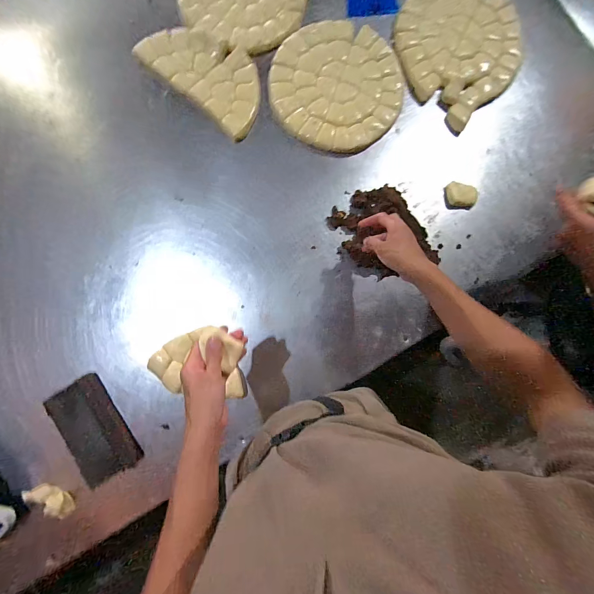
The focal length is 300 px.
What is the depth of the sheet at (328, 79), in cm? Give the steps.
Endpoints: (267, 87), (405, 87)
Actual size ≈ 32.0 cm
Size in the image = 405 - 267 = 138 px
Depth = focal length · actual size / size in the image = 300 · 32.0 / 138 = 69.6 cm
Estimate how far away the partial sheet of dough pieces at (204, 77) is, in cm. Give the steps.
Endpoints: (140, 40), (249, 132)
Actual size ≈ 32.5 cm
Size in the image = √((249 - 140)² + (132 - 40)²) = 143 px
Depth = focal length · actual size / size in the image = 300 · 32.5 / 143 = 68.2 cm
